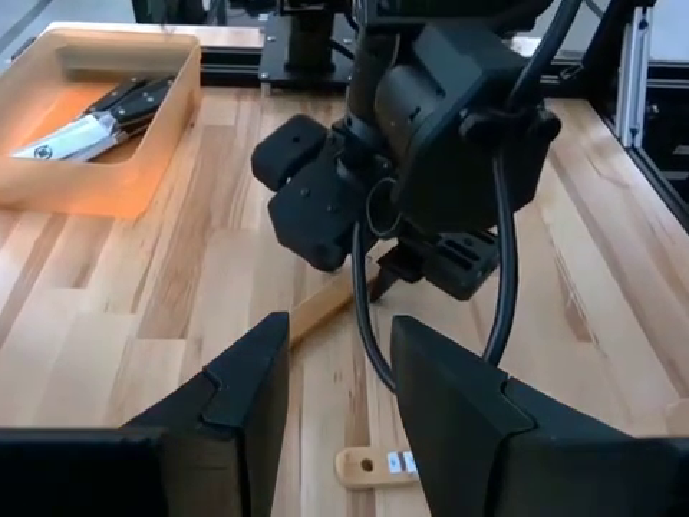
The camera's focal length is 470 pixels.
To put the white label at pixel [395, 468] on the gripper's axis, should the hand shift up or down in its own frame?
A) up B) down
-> B
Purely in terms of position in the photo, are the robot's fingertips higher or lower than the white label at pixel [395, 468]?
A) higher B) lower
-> A
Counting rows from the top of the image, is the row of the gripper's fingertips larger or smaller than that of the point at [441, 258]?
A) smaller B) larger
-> B
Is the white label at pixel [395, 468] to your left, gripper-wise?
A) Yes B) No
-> B
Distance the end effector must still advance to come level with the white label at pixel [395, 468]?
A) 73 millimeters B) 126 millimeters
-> B
